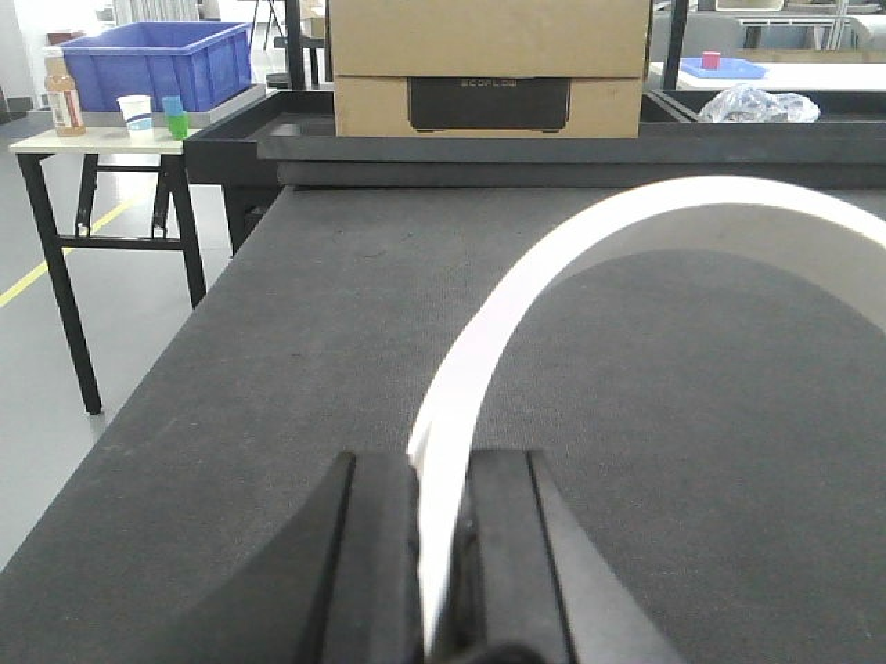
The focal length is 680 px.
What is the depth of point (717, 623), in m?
0.367
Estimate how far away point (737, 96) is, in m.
1.761
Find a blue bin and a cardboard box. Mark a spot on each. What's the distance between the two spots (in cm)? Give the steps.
Blue bin: at (154, 62), depth ≈ 157.9 cm
Cardboard box: at (487, 71), depth ≈ 101.2 cm
Offset across the image ≈ 74.1 cm
Depth offset = 157.9 - 101.2 = 56.7 cm
Straight-line distance = √(offset across the image² + depth offset²) = √(74.1² + 56.7²) = 93.3 cm
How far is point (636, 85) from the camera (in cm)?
100.9
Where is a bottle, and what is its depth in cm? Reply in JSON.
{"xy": [62, 97], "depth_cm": 151.6}
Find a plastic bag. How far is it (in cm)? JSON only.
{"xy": [755, 104], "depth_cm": 172.8}
